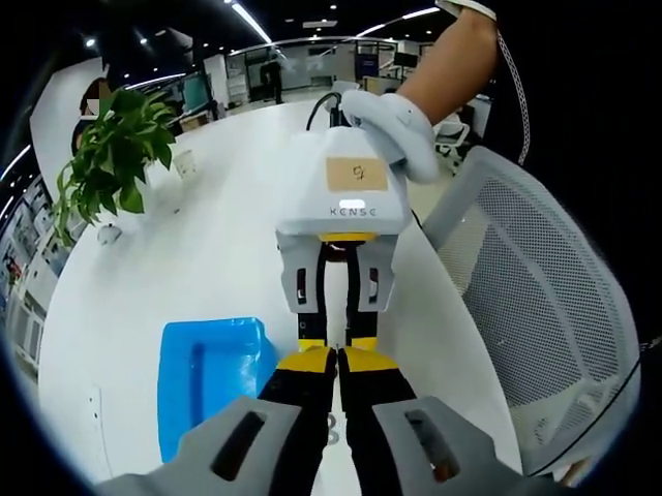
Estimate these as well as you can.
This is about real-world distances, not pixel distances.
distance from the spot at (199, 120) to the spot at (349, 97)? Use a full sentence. The spot at (199, 120) and the spot at (349, 97) sit about 3086 millimetres from each other.
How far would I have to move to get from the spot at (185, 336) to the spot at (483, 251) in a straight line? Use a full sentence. A straight line from the spot at (185, 336) to the spot at (483, 251) would be 403 millimetres long.
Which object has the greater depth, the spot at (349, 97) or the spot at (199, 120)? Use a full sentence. Of the spot at (349, 97) and the spot at (199, 120), the one with the larger depth is the spot at (199, 120).
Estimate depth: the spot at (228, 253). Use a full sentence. The distance between the lens and the spot at (228, 253) is 313 millimetres.
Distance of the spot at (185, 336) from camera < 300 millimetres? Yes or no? Yes.
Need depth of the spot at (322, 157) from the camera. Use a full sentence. The estimated depth of the spot at (322, 157) from the camera is 86 millimetres.
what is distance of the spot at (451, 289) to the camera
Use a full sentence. The spot at (451, 289) sits 251 millimetres from the camera.
